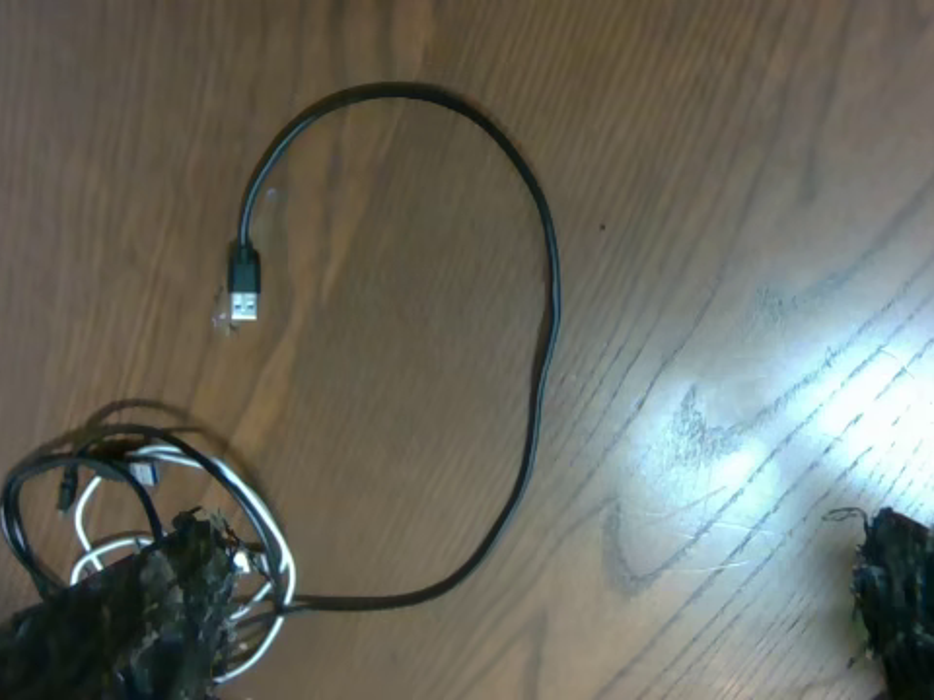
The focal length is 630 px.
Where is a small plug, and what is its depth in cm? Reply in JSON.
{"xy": [246, 259], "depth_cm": 31.0}
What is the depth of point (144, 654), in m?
0.078
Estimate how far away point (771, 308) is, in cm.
29.2
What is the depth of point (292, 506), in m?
0.357
